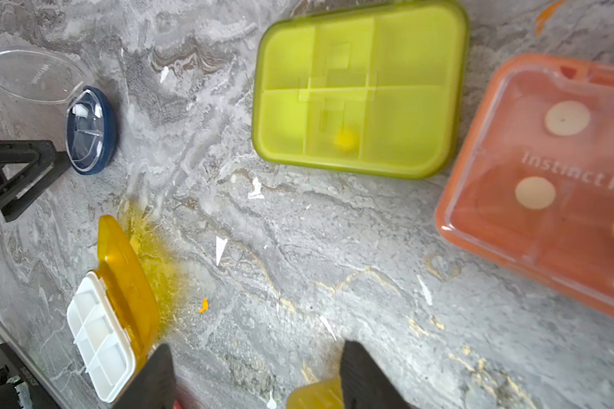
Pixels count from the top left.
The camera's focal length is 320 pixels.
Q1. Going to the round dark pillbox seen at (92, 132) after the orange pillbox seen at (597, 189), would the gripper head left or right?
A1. left

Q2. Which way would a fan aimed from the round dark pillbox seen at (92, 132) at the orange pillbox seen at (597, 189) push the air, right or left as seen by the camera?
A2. right

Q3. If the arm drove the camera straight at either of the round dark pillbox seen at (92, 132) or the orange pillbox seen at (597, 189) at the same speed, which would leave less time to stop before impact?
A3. the orange pillbox

